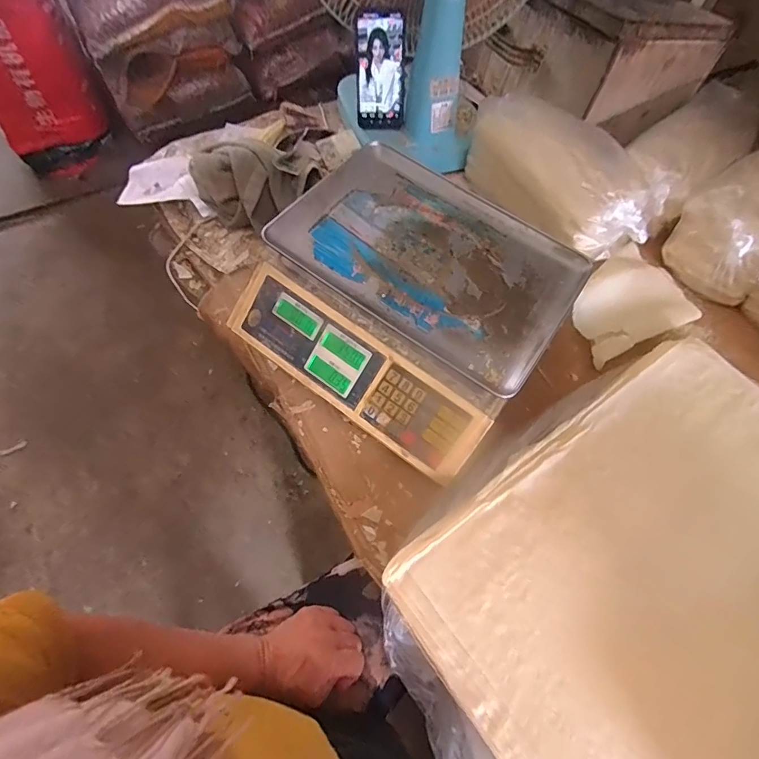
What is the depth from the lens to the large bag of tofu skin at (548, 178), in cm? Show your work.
Edge pixels: (473, 124), (647, 225)
Real span across the view ~ 30.0 cm
Span in the image = sqrt((647 - 473)**2 + (225 - 124)**2) = 201 px
Focal length ~ 440 px
Distance from the camera = focal length * real span / span in the image = 440 * 30.0 / 201 = 65.7 cm
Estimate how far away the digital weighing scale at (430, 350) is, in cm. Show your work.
Edge pixels: (266, 223), (518, 392)
Real span across the view ~ 38.0 cm
Span in the image = sqrt((518 - 266)**2 + (392 - 223)**2) = 303 px
Distance from the camera = focal length * real span / span in the image = 440 * 38.0 / 303 = 55.2 cm
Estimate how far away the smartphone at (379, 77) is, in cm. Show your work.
Edge pixels: (380, 12), (379, 129)
Real span across the view ~ 18.2 cm
Span in the image = sqrt((380 - 379)**2 + (129 - 12)**2) = 117 px
Distance from the camera = focal length * real span / span in the image = 440 * 18.2 / 117 = 68.4 cm
